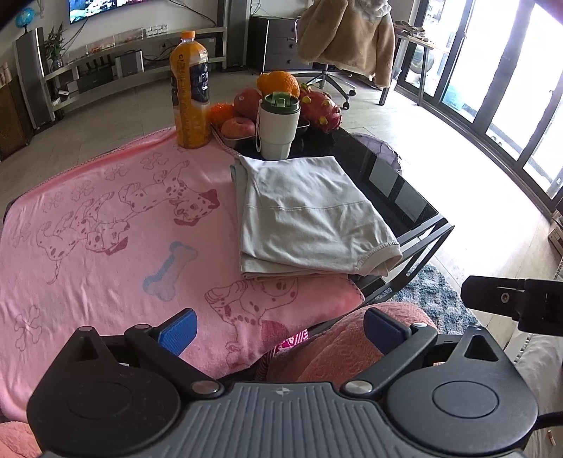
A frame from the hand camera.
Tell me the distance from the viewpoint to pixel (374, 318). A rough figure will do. approximately 119 mm
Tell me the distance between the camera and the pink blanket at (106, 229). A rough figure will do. approximately 406 mm
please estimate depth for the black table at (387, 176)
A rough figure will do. approximately 599 mm
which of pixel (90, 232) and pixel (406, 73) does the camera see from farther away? pixel (406, 73)
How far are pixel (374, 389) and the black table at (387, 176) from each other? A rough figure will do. approximately 626 mm
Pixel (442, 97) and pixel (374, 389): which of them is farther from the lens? pixel (442, 97)
